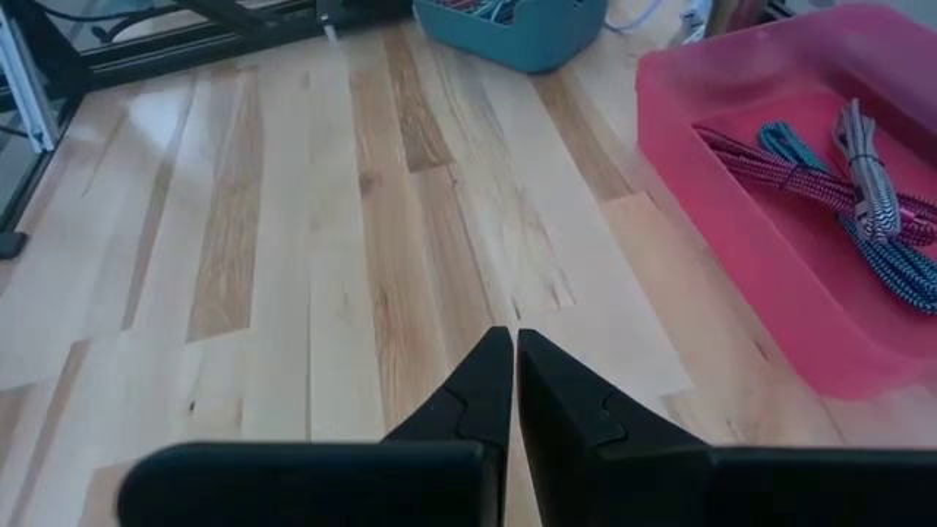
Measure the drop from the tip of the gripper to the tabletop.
0.169 m.
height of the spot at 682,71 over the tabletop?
0.049 m.
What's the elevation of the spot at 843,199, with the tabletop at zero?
0.027 m.
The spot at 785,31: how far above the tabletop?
0.060 m.
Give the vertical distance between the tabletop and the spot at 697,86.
0.033 m.
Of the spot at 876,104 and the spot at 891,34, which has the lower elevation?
The spot at 876,104.
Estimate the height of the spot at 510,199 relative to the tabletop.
0.000 m.
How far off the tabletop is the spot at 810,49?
0.040 m.
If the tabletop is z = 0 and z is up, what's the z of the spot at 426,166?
0.000 m.
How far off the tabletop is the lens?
0.268 m.
